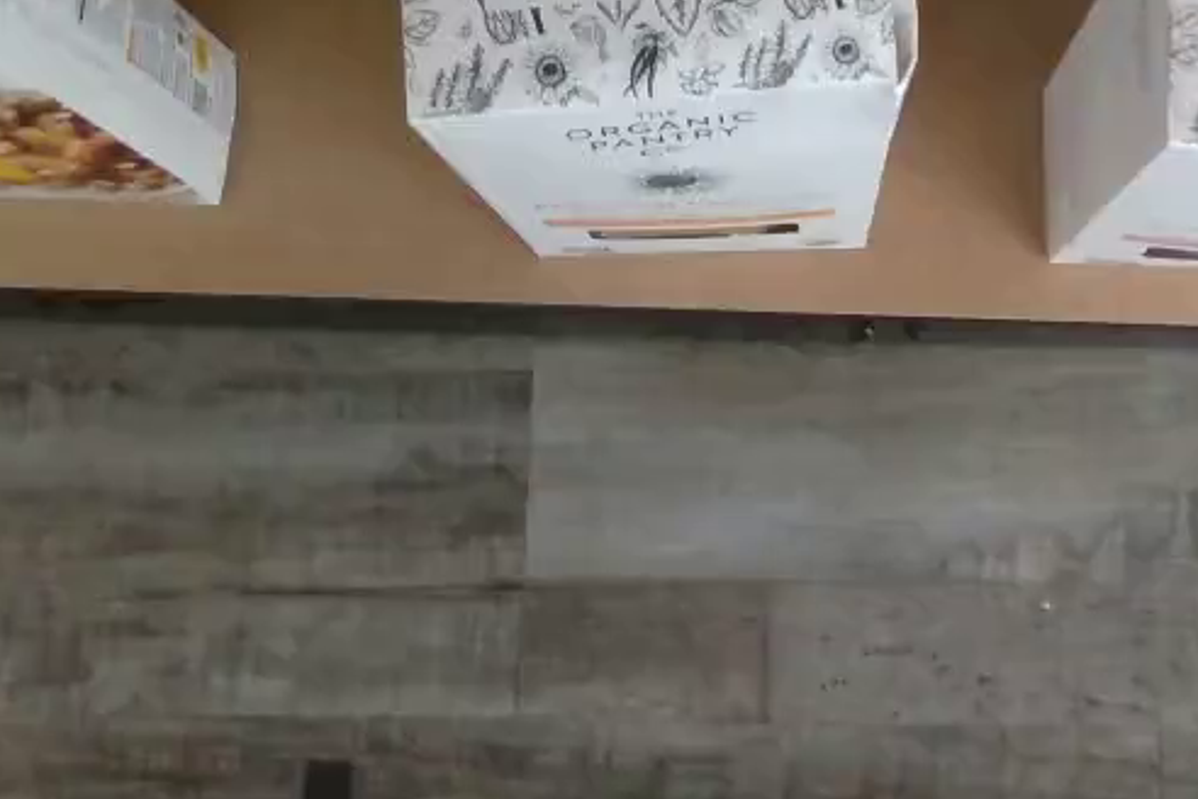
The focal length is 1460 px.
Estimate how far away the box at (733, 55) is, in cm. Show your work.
Actual span ~ 12.2 cm
Opposite edges: (408, 68), (914, 49)
Apparent span = sqrt((914 - 408)**2 + (68 - 49)**2) = 506 px
Depth = focal length * actual span / apparent span = 1460 * 12.2 / 506 = 35.2 cm
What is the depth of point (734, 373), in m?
0.596
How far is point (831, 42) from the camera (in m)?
0.350
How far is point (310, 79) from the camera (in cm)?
54.2
